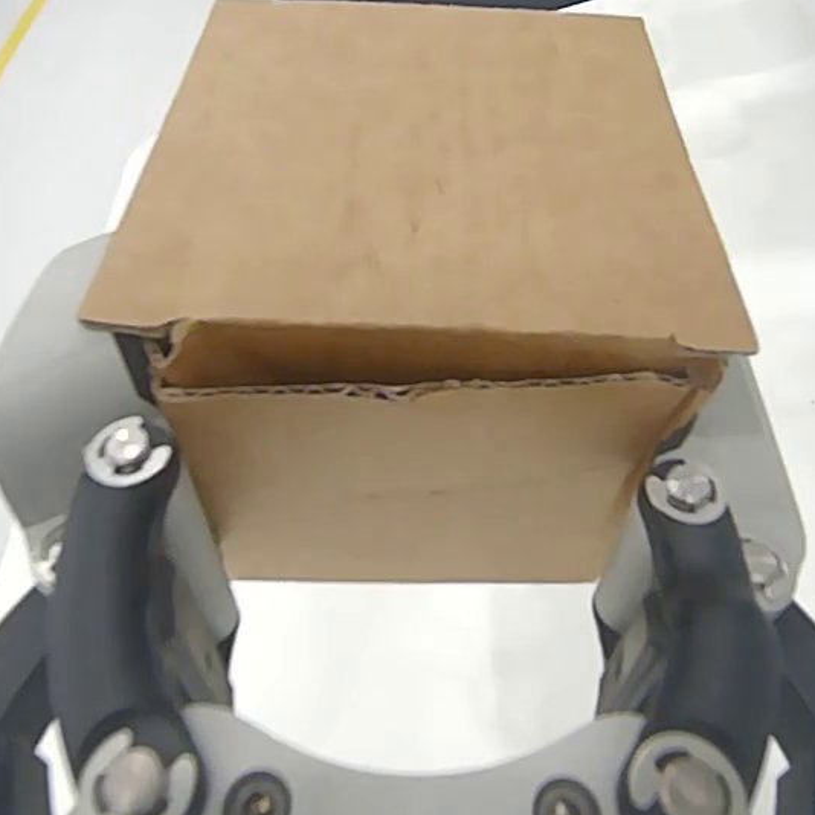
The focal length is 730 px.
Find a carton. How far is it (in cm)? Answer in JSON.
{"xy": [411, 186], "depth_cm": 10.8}
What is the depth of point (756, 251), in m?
0.425
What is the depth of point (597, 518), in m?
0.119
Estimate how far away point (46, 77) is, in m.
2.459
